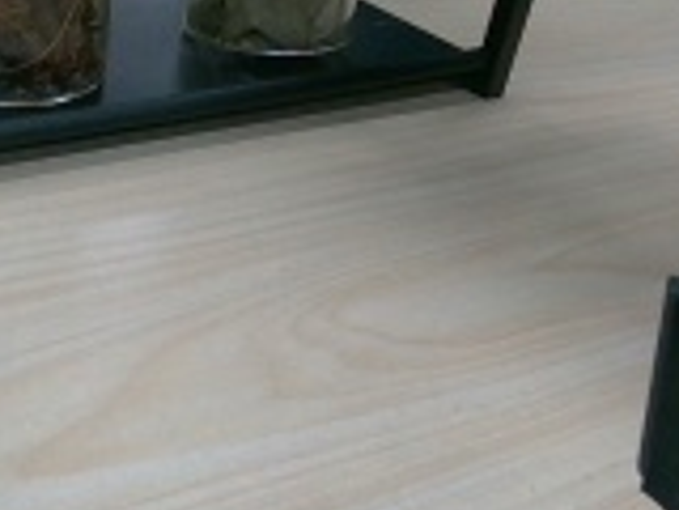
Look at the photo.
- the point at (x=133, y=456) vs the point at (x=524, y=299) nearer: The point at (x=133, y=456)
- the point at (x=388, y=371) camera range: 21.3 centimeters
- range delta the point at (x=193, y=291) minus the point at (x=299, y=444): 3.7 centimeters
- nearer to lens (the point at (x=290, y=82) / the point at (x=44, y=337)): The point at (x=44, y=337)
